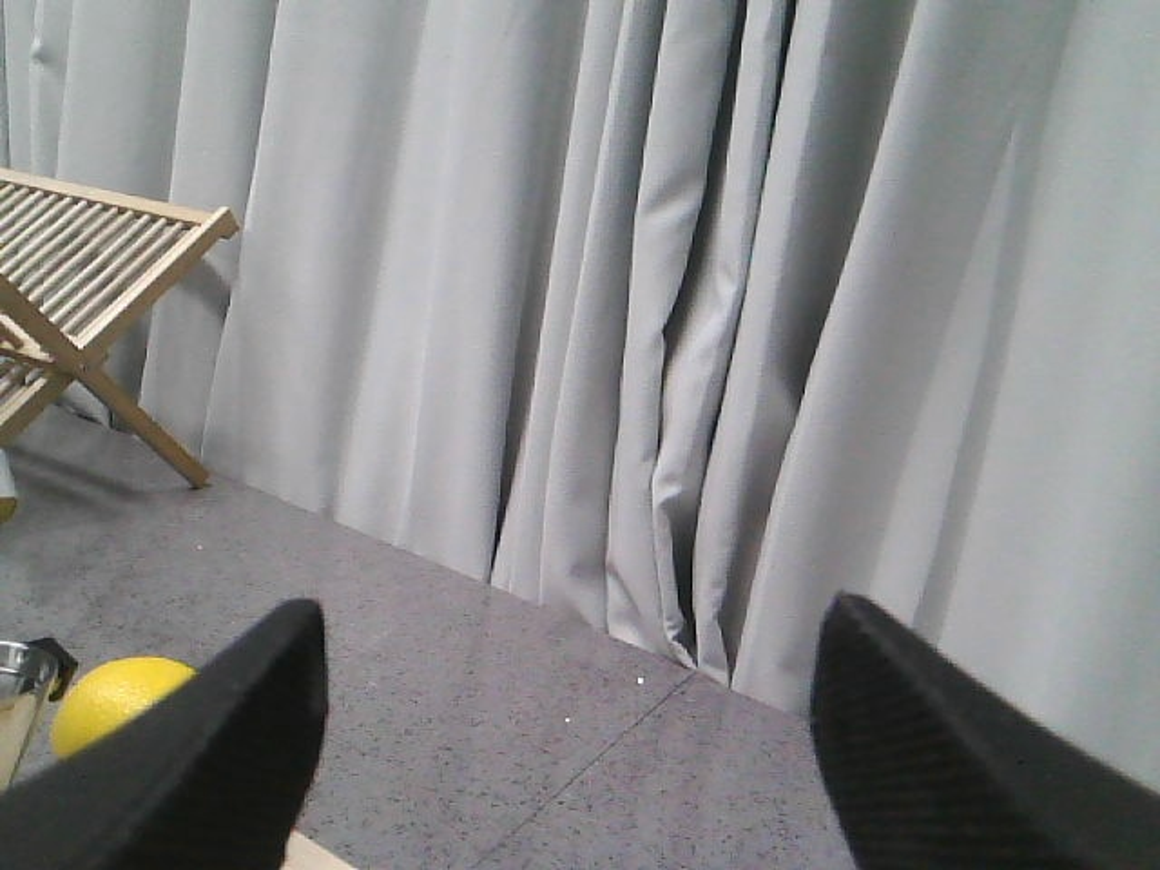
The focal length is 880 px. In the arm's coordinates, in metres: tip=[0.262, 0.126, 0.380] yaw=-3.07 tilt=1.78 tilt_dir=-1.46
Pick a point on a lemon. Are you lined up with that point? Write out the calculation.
Lemon: at (118, 689)
Spot straight below the gripper: below the image
Gap right in the image ≈ -0.193 m
Gap up in the image ≈ 0.274 m
Image right, in the arm's axes = (cos(yaw), sin(yaw)) = (cos(-3.07), sin(-3.07)) = (-0.997, -0.072)
Image up, in the arm's axes = (-sin(yaw), cos(yaw)) = (0.072, -0.997)
Move = gap right * image right + gap up * image up = -0.193 * (-0.997, -0.072) + 0.274 * (0.072, -0.997) = (0.212, -0.259) m
Target = tip + move = (0.262, 0.126) + (0.212, -0.259) = (0.474, -0.133) m
Distance to move = sqrt(0.212^2 + (-0.259)^2) = 0.335 m
Lined up (within 0.02 m)? 0.335 >= 0.02, so no
